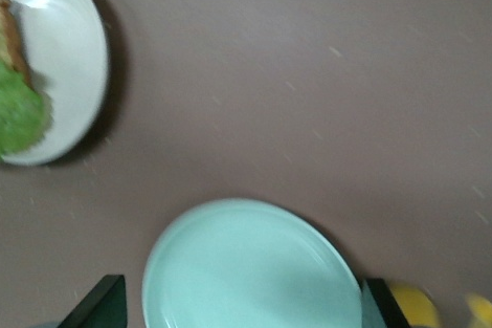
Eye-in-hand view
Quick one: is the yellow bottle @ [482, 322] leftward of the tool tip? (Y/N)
N
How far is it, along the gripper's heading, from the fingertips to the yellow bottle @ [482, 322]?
9.3 cm
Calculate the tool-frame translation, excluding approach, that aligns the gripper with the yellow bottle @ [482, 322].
14.9 cm to the right, then 7.3 cm down
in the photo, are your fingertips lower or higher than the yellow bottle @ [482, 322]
higher
